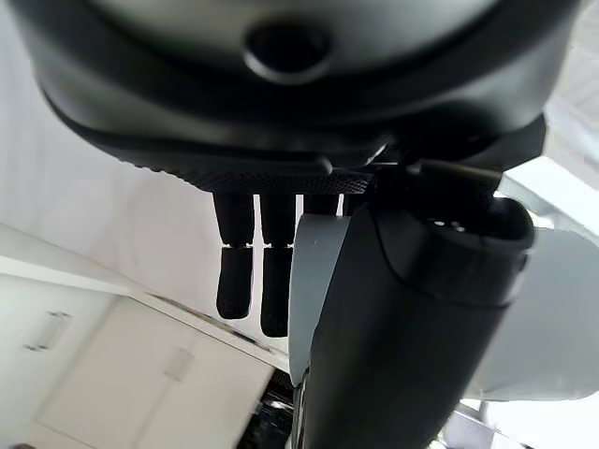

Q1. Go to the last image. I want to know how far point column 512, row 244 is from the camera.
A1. 62 millimetres

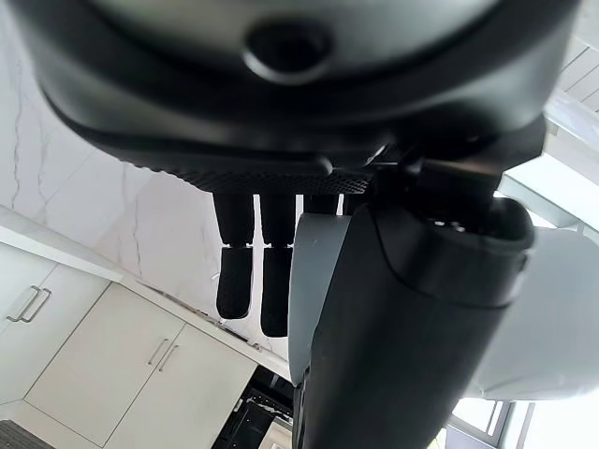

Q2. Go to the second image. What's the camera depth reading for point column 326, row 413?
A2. 85 millimetres

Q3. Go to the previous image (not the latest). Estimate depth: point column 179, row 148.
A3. 67 millimetres

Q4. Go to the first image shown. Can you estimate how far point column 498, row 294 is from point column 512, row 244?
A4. 12 millimetres

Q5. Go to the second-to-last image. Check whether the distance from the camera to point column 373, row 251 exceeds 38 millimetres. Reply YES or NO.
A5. YES

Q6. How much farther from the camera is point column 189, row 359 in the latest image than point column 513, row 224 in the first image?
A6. 1263 millimetres

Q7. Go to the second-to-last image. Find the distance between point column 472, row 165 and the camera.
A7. 63 millimetres

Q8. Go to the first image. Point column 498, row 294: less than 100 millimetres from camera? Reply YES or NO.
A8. YES

